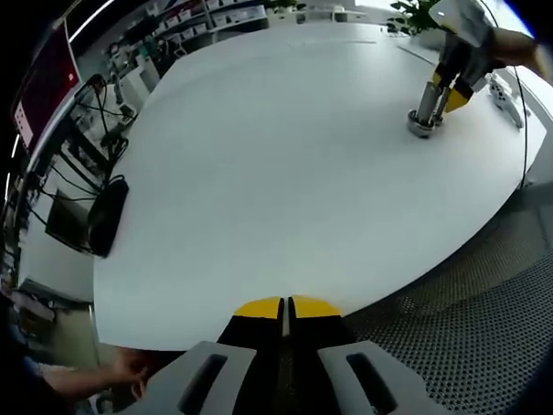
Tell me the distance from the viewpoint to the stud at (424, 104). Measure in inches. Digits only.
5.5

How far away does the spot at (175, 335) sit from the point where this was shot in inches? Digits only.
4.8

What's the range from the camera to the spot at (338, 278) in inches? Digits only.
5.0

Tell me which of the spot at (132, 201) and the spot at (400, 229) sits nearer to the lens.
spot at (400, 229)

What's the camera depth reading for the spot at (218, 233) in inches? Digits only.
6.3

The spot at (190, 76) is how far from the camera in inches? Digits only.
16.6

